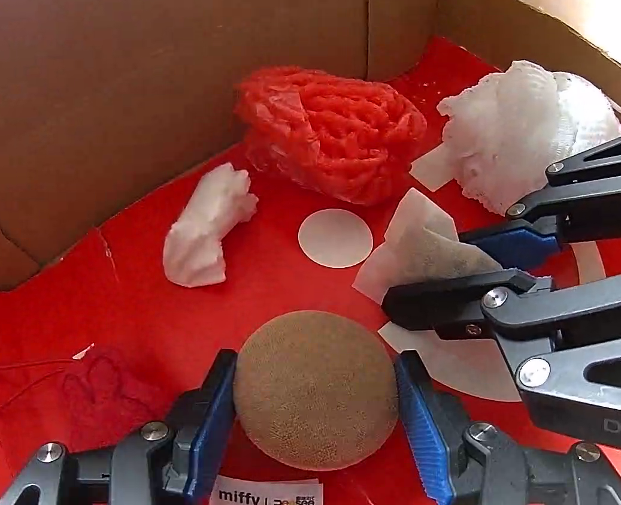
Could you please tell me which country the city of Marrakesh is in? Marrakesh is in Morocco.
Going by depth from the camera, is the round brown sponge at x=315, y=399 the nearer one relative to the surface at x=55, y=365? Yep
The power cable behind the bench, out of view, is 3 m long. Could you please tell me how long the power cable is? It is 3 m long.
If I'm looking through this camera, how far away is the cardboard box at x=139, y=63? 118 millimeters
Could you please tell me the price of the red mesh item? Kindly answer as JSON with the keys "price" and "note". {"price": null, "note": "Sorry, the price can't be told from the photo."}
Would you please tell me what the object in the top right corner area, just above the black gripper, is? It is a white mesh bath pouf.
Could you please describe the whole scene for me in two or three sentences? Two black robotic grippers with blue pads are working over a red surface with cardboard walls behind it. One holds a round brown item, while the other grips a crumpled pale piece of material. Mesh poufs and a few white items lie around them.
distance camera the point at x=429, y=249 114 millimeters
